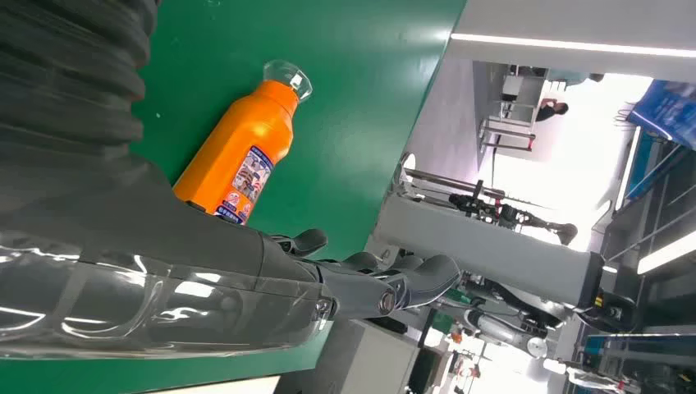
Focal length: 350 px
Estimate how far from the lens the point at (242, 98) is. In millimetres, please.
approx. 391 mm
